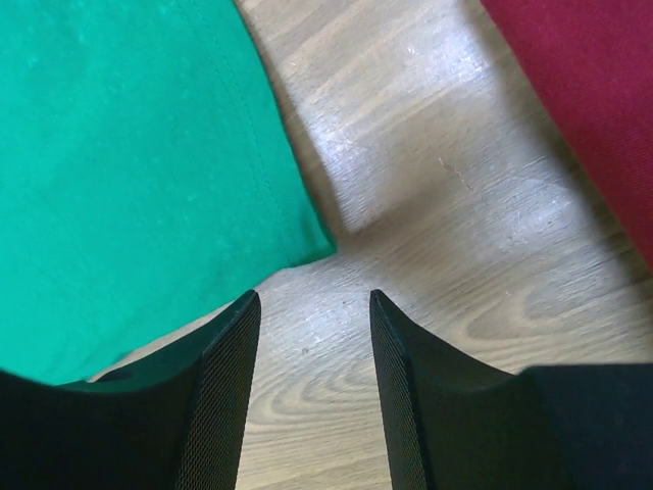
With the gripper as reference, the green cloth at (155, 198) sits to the left.
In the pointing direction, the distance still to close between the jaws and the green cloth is 6 cm.
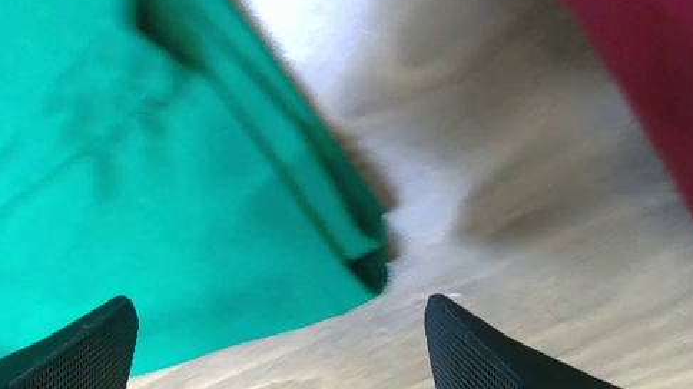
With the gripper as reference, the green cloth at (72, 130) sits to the left.
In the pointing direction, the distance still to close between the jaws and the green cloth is 7 cm.
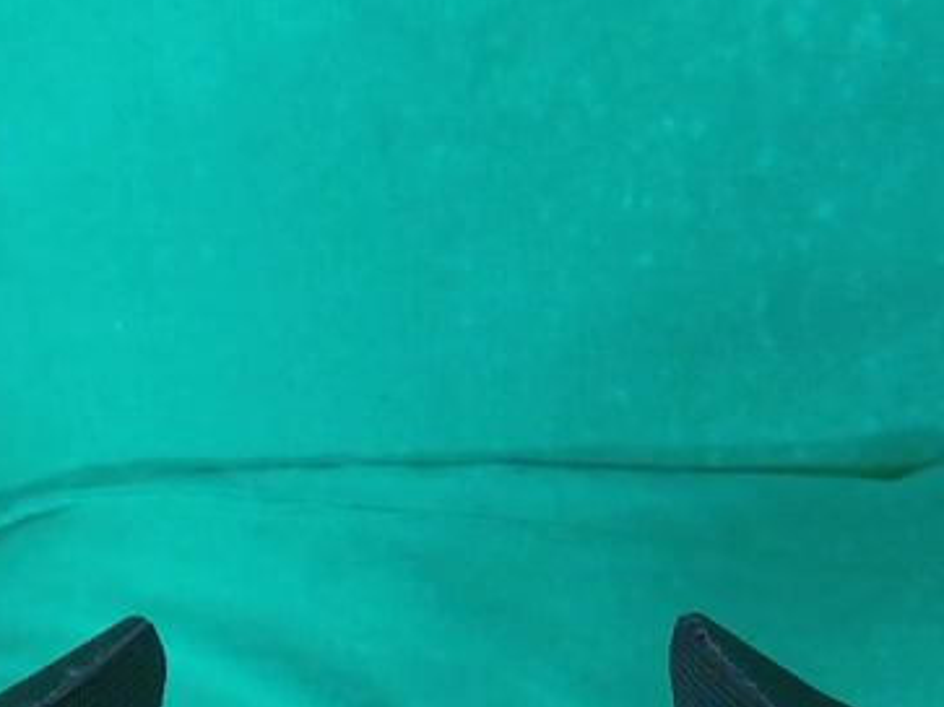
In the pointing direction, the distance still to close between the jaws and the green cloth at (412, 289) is 12 cm.
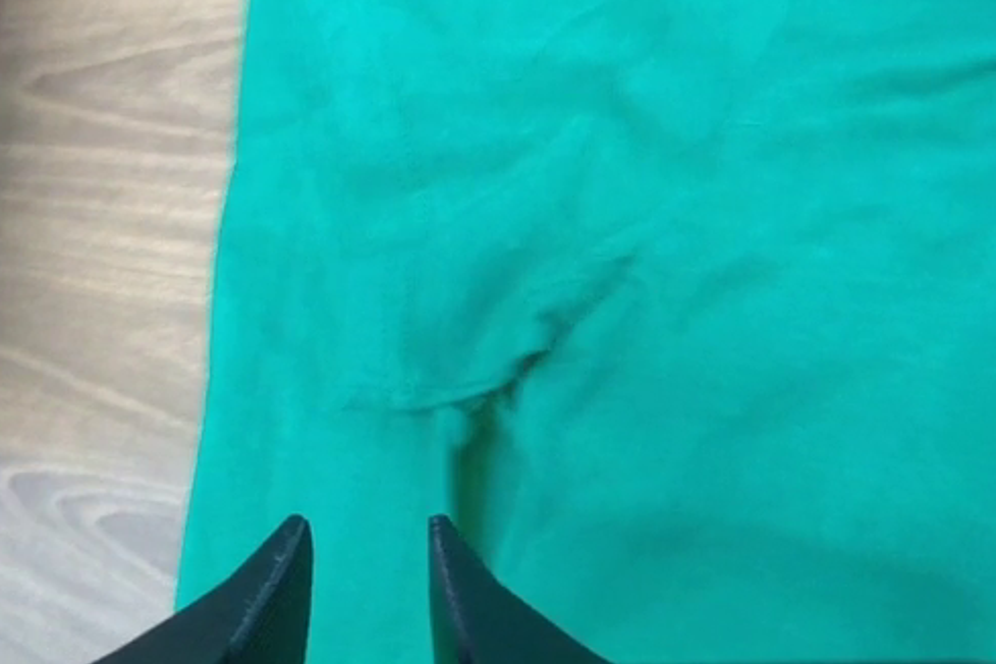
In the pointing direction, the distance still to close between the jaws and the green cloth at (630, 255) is 9 cm.
